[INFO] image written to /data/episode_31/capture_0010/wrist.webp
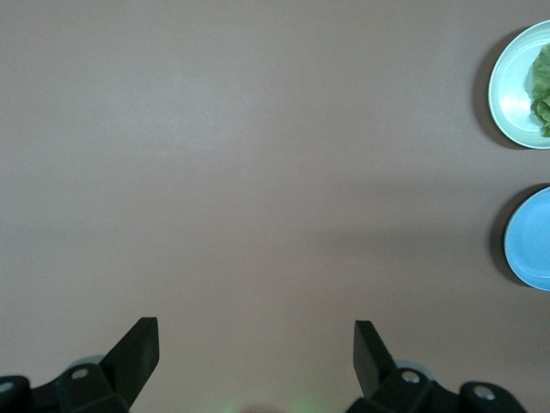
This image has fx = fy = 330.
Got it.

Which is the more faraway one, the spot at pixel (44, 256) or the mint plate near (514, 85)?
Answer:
The spot at pixel (44, 256)
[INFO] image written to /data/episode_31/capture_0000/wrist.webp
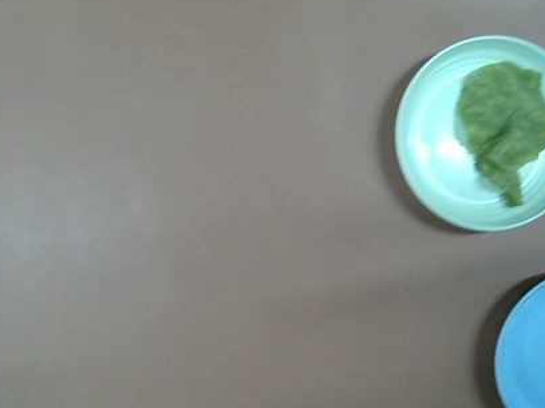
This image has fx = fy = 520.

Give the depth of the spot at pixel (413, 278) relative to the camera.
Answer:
About 56.8 centimetres
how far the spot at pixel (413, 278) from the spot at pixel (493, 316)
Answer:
About 9.9 centimetres
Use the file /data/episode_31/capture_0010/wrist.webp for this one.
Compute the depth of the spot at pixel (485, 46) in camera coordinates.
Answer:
About 54.8 centimetres
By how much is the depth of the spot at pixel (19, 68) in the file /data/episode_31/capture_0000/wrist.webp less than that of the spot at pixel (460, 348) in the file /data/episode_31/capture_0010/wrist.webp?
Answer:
10.7 centimetres
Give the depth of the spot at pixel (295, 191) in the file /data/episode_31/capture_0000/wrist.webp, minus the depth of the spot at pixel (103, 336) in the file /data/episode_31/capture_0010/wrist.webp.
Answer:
-11.3 centimetres
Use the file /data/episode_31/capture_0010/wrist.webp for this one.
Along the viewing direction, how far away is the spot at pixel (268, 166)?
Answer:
About 59.9 centimetres
